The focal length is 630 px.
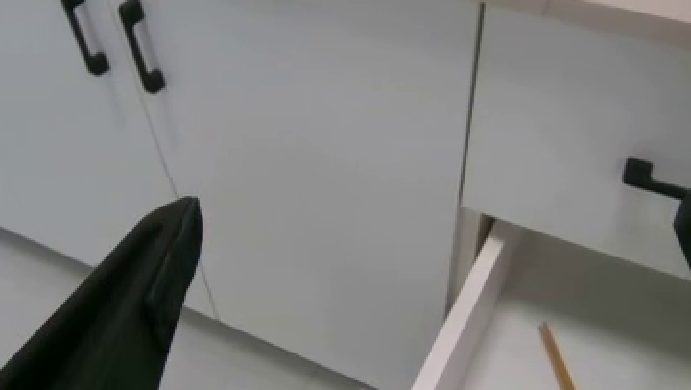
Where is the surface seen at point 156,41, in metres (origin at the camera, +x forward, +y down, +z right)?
(0.668, -0.153, -0.189)

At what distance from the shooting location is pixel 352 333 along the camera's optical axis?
834 millimetres

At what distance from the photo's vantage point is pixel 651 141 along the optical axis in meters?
0.473

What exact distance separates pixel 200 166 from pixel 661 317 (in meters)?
0.573

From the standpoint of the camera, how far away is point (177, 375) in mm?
1034

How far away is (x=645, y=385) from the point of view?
64.1cm

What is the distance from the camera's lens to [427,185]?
610mm

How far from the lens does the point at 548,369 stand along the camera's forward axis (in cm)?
66.1

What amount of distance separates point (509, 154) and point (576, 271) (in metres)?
0.276

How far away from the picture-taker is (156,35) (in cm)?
66.2

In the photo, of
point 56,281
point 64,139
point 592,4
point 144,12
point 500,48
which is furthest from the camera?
point 56,281

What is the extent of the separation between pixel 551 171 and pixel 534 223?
64mm

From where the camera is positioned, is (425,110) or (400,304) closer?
(425,110)

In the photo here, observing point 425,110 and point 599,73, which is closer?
point 599,73

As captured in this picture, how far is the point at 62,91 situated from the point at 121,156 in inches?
3.94

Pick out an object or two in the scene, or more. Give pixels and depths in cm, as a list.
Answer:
- drawer (430, 362): 53.4 cm

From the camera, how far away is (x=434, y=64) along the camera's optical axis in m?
0.524

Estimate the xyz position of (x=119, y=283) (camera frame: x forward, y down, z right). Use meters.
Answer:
(0.103, 0.014, -0.036)
